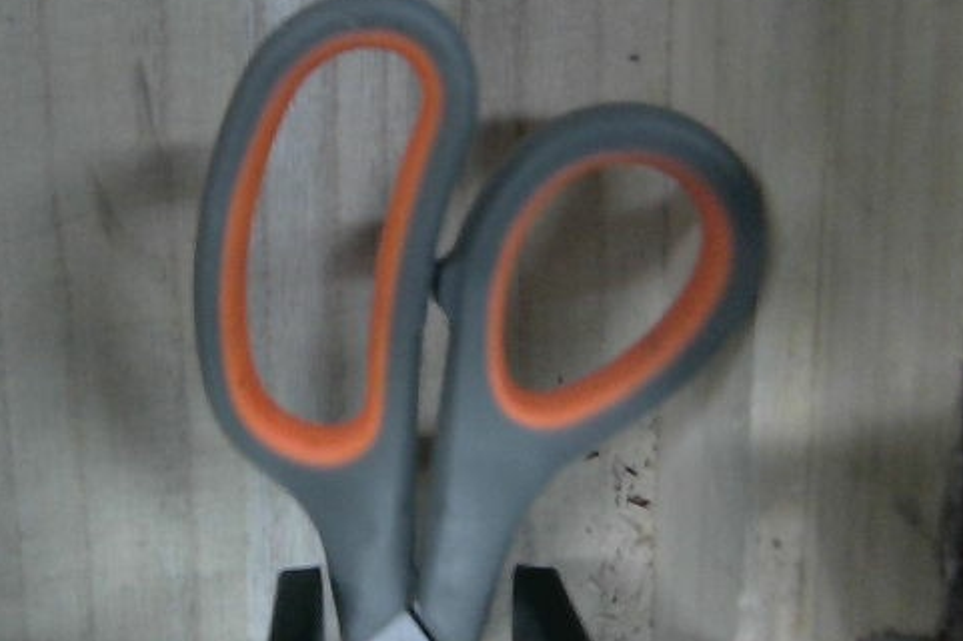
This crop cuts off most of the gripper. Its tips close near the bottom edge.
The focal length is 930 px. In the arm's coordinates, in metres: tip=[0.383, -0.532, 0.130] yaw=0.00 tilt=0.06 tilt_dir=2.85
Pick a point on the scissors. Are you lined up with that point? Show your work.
Scissors: pixel (411, 621)
Going straight down, the gripper lands at: (414, 625)
Offset right in the picture ≈ -0.001 m
Offset up in the picture ≈ 0.008 m
Picture right, in the arm's axes = (cos(yaw), sin(yaw)) = (cos(0.00), sin(0.00)) = (1.000, 0.000)
Picture up, in the arm's axes = (-sin(yaw), cos(yaw)) = (0.000, 1.000)
Move = offset right × picture right + offset up × picture up = -0.001 × (1.000, 0.000) + 0.008 × (0.000, 1.000) = (-0.001, 0.008) m
Target = tip + move = (0.383, -0.532) + (-0.001, 0.008) = (0.382, -0.524) m
Length of the move = √((-0.001)² + 0.008²) = 0.008 m
Lined up (within 0.02 m)? 0.008 < 0.02, so yes
